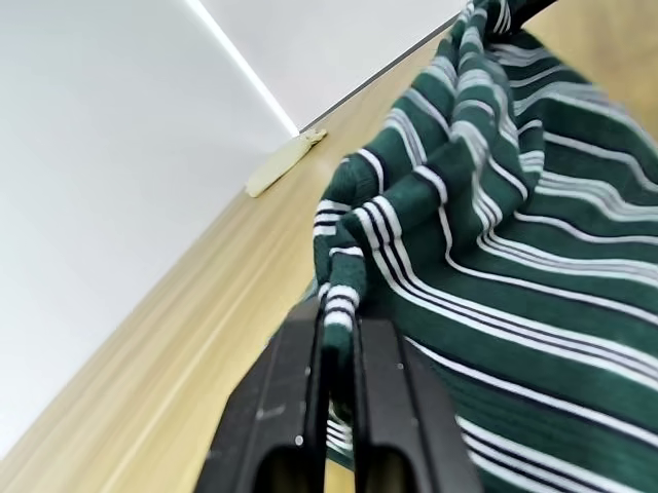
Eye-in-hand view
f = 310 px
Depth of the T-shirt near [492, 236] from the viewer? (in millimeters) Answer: Roughly 110 mm.
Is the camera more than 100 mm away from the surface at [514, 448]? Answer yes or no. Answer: No
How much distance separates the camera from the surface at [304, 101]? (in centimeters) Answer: It's 89.4 cm away.
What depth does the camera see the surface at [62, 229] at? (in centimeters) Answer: Depth: 50.7 cm.
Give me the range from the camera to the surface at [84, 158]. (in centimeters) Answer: Maybe 54.2 cm.
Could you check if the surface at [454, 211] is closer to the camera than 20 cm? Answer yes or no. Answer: Yes
